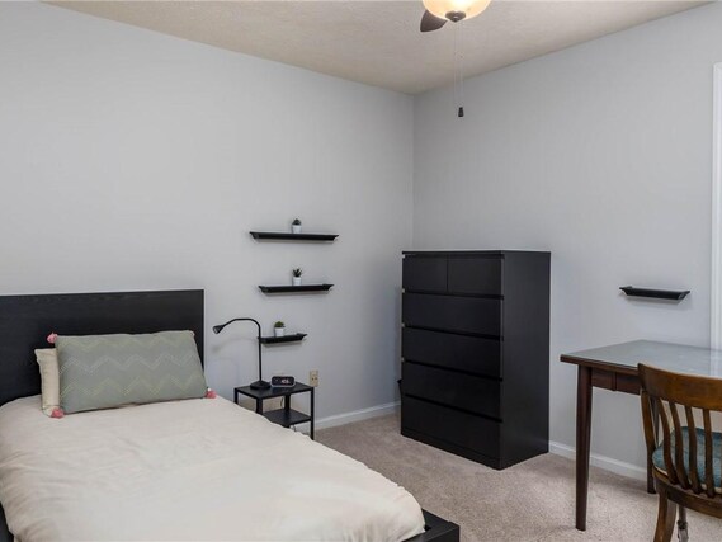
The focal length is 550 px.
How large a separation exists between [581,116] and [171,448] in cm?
294

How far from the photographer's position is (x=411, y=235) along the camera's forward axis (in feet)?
15.0

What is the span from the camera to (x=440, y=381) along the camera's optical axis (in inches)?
142

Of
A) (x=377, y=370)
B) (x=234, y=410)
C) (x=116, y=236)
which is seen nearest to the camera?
(x=234, y=410)

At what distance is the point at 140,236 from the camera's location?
3225 mm

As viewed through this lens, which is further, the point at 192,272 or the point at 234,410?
the point at 192,272

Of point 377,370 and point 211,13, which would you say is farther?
point 377,370

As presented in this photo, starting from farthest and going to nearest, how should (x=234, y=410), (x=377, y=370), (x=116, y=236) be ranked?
1. (x=377, y=370)
2. (x=116, y=236)
3. (x=234, y=410)

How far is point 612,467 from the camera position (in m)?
3.23

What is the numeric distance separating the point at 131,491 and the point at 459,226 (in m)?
3.03

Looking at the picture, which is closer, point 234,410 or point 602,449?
point 234,410

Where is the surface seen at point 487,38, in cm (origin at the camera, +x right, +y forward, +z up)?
(76, 329, 138)

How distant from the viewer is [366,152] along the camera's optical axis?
426cm

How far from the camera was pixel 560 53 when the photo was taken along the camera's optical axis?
3.50 m

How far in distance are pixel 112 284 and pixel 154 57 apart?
4.45 ft

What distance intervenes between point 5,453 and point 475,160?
3.28m

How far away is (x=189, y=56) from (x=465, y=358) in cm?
252

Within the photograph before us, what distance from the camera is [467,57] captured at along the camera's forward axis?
3.62m

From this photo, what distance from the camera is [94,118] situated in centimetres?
307

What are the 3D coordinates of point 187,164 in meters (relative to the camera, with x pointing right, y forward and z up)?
(-1.07, 3.39, 0.65)

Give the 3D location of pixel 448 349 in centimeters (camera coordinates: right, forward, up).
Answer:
(56, 355, -51)

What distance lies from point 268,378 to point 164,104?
186cm

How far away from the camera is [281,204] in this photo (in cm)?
380
